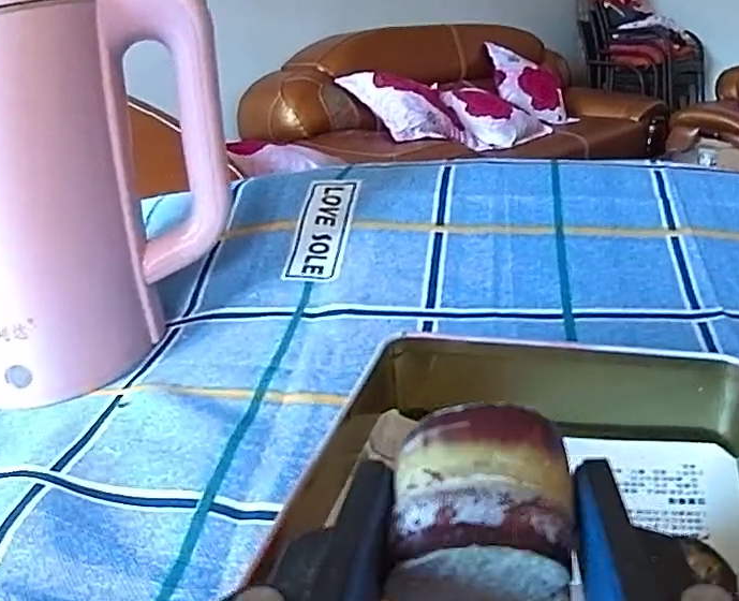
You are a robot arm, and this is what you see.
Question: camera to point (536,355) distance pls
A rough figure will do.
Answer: 255 millimetres

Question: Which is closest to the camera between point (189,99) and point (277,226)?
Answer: Point (189,99)

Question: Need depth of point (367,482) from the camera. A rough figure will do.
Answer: 107 millimetres

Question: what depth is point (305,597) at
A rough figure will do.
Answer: 82 millimetres

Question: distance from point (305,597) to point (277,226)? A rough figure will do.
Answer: 374 millimetres

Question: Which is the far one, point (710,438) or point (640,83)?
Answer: Point (640,83)

